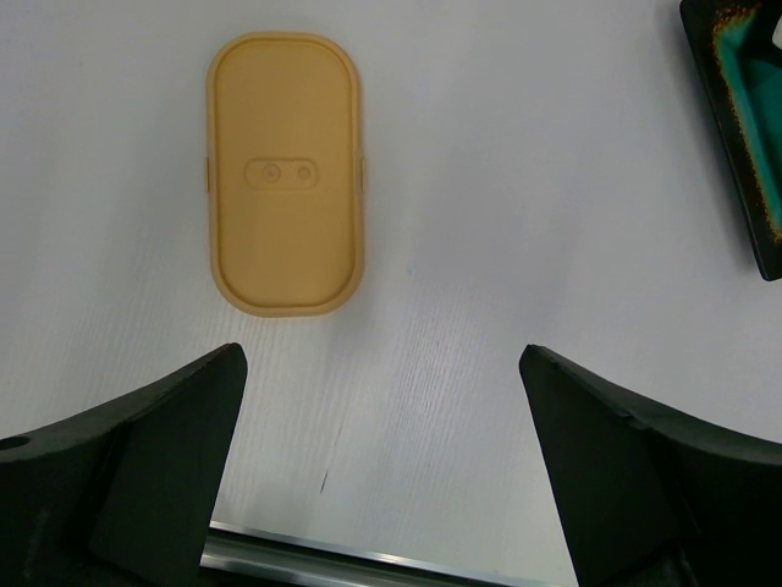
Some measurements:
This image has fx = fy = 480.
Operator: Before grasping the lid, does the gripper need to go left?
Robot: Yes
Operator: Before grasping the teal plate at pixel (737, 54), does the gripper need to go left?
Robot: No
Operator: What is the depth gap between the gripper fingertips and the lid, along the approach direction only? Measure in inches. Roughly is fine. Reply in plain English.
Robot: About 7 in, forward only.
